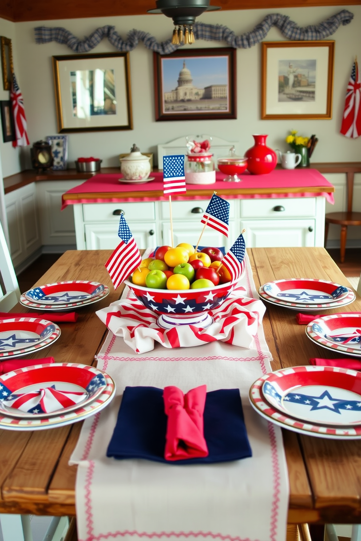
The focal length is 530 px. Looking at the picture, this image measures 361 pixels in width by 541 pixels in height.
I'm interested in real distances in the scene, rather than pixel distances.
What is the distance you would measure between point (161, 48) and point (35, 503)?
188 inches

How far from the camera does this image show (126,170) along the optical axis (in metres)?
3.58

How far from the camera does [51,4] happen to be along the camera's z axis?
4.97 metres

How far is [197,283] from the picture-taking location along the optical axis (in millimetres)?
1305

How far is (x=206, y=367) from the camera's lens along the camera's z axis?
1.21 m

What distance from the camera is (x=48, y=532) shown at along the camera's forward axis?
158 centimetres

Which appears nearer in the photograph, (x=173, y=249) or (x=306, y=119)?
(x=173, y=249)

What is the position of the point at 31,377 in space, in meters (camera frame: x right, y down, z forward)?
(-0.32, 0.23, 1.14)

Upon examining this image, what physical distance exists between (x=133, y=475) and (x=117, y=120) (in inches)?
189

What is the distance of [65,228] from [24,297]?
3514mm

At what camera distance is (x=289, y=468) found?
842 mm

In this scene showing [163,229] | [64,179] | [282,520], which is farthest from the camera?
[64,179]

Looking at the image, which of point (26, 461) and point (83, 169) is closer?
point (26, 461)

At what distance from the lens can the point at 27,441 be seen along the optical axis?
94cm

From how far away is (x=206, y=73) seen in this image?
16.6 feet

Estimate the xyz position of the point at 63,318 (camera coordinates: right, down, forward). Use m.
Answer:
(-0.33, 0.13, 1.50)

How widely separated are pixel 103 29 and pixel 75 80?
542 millimetres

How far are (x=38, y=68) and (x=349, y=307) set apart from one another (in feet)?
14.9

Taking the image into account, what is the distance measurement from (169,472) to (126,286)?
3.44ft

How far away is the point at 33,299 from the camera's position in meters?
1.67

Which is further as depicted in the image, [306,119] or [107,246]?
[306,119]

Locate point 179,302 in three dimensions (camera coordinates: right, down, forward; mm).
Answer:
(-2, 78, 1315)

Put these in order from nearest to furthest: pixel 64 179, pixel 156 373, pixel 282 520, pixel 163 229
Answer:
1. pixel 282 520
2. pixel 156 373
3. pixel 163 229
4. pixel 64 179
